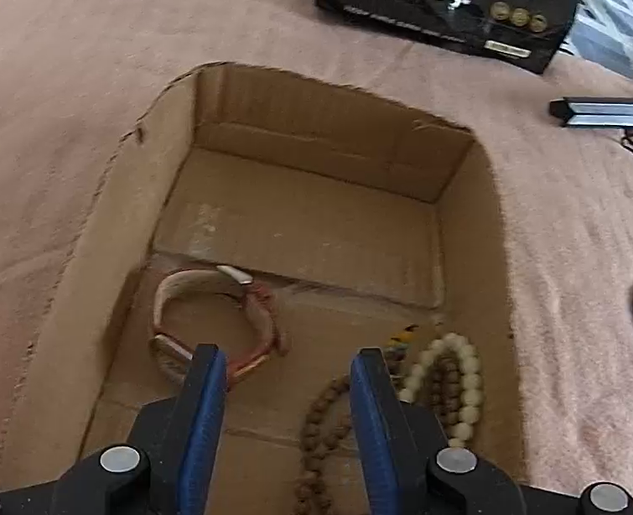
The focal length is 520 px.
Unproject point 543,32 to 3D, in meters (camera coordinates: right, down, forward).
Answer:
(0.212, -0.202, 0.410)

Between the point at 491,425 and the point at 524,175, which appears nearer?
the point at 491,425

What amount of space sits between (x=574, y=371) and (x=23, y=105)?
382 millimetres

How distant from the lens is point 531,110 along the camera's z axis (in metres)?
0.411

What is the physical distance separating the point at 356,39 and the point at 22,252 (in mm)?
310

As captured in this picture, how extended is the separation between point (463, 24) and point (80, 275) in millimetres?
378

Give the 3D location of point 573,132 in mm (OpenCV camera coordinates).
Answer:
(228, -107, 409)

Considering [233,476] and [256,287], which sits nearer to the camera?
[233,476]

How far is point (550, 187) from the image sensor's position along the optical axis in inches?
14.07

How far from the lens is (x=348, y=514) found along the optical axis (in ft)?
0.654

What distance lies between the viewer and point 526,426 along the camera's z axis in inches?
6.94

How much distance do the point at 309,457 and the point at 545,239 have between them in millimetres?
215

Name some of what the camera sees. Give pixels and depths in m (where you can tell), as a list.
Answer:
- open cardboard box (491, 238): 0.238 m
- pale bead bracelet (459, 387)
- red-and-tan strap (216, 323): 0.239 m

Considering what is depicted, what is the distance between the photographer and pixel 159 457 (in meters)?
0.085

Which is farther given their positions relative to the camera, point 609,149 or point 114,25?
point 609,149

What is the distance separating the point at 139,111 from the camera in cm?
30.9

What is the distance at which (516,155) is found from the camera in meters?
0.368

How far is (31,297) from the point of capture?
22.4cm
